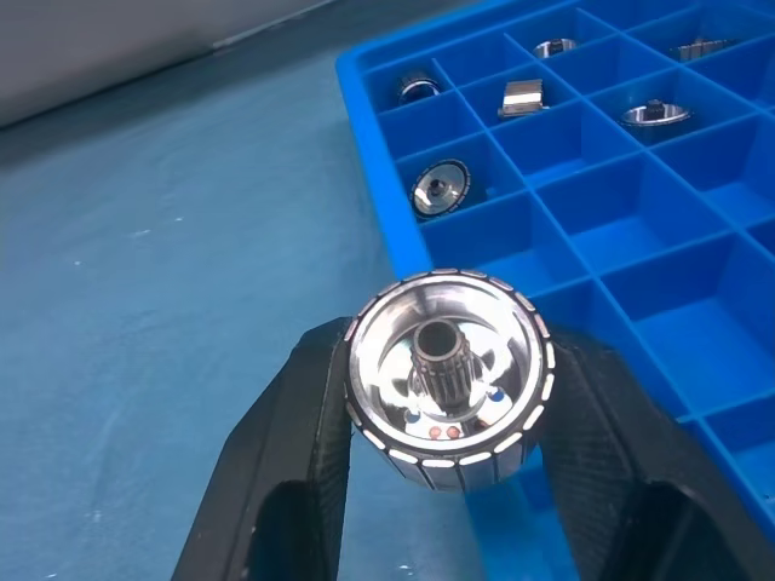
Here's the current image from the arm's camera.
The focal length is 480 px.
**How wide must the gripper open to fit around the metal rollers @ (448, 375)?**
3.6 cm

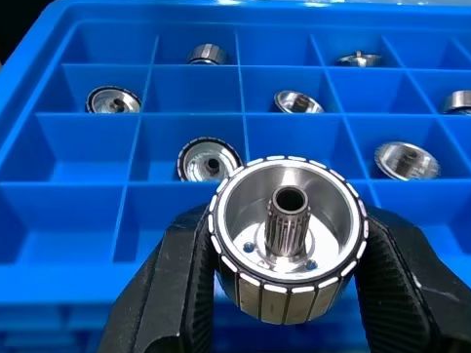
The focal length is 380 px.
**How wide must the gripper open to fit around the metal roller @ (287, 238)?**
3.3 cm

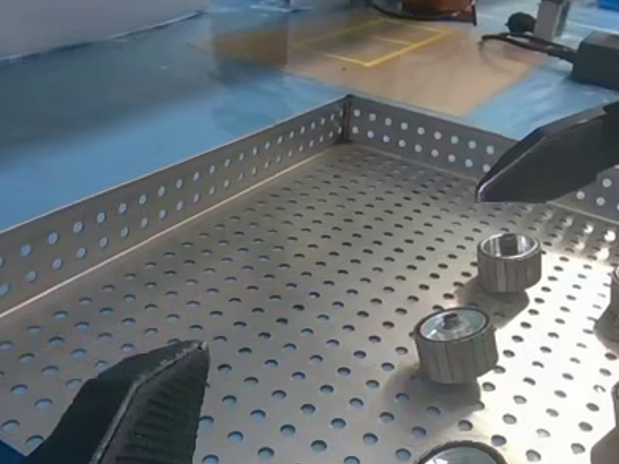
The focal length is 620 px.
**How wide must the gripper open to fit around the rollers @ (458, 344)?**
3.3 cm

